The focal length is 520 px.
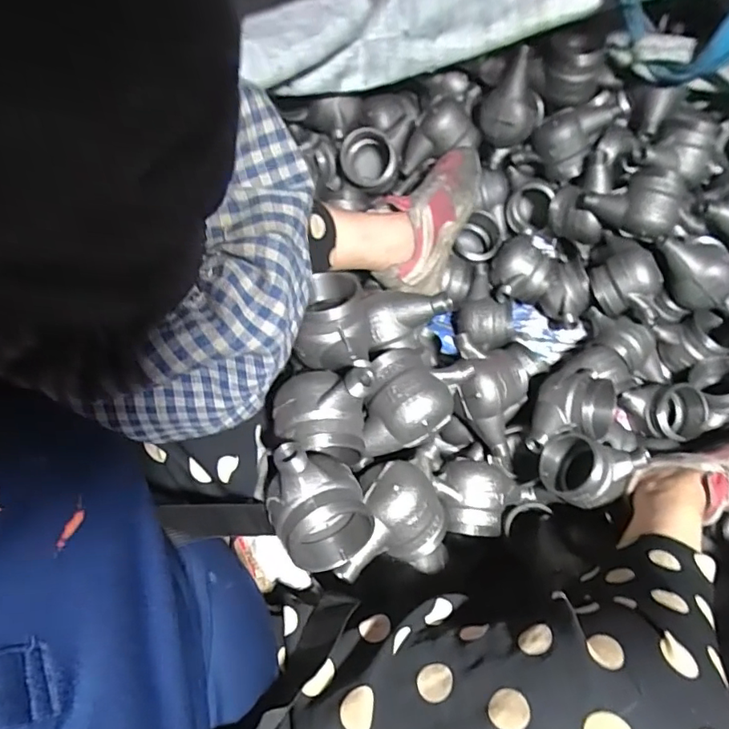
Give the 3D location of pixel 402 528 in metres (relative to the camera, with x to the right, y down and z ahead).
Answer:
(0.038, 0.159, 0.487)

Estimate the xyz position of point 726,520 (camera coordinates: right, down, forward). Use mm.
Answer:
(468, 201, 628)

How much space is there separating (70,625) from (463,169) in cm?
70.0

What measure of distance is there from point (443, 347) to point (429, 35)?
417 millimetres

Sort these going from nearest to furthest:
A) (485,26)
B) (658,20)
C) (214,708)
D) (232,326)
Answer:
(232,326), (214,708), (485,26), (658,20)

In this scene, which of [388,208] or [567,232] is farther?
[567,232]

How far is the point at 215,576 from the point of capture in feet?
1.088

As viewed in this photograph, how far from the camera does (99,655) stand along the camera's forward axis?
19.9 centimetres

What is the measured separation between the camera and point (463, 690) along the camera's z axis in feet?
1.044

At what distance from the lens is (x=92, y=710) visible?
0.615ft

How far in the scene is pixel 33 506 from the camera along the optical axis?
0.203 m

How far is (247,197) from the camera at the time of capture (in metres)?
0.153

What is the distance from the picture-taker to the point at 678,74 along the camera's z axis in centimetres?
70.4

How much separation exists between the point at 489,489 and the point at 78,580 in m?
0.444

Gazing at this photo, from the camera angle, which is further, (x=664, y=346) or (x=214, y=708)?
(x=664, y=346)

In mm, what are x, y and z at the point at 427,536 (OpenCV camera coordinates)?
(64, 173, 504)

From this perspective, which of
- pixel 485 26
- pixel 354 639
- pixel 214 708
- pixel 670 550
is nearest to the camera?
pixel 214 708

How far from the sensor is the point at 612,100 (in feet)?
2.583

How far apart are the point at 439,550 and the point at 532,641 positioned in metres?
0.194

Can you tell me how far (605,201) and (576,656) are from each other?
636mm

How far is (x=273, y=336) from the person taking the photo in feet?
0.481

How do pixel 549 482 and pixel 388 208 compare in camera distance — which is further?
pixel 388 208

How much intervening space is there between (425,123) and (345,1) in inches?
7.34
